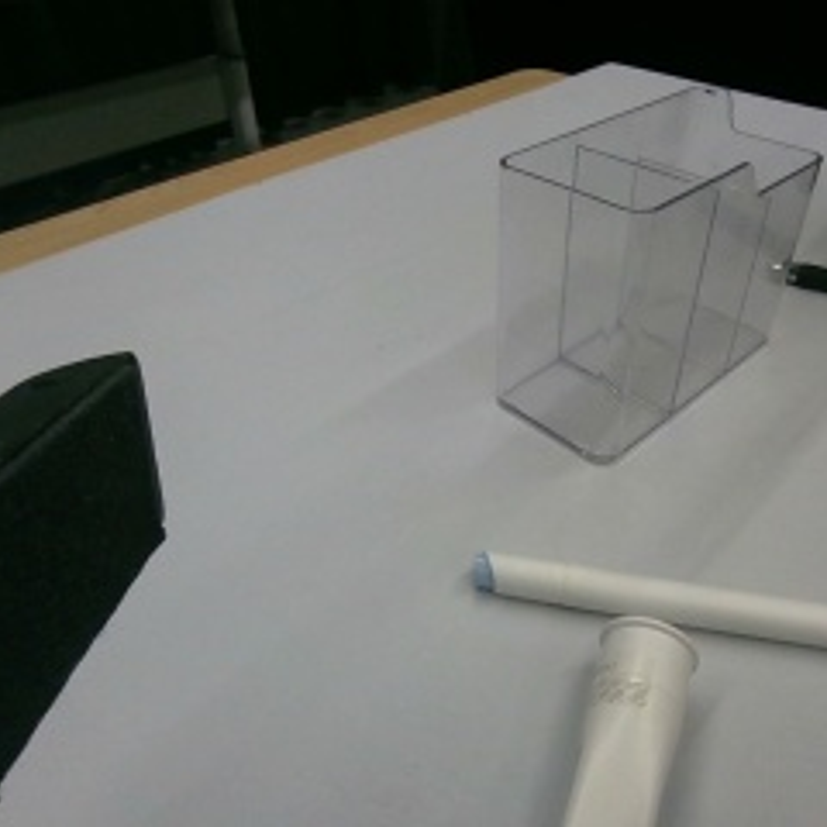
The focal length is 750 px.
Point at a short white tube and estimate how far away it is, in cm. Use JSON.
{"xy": [628, 725], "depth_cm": 18.0}
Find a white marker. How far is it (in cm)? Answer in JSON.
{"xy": [718, 604], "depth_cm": 22.3}
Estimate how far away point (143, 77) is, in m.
1.674
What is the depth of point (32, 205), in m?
1.796
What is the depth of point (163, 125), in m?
1.766
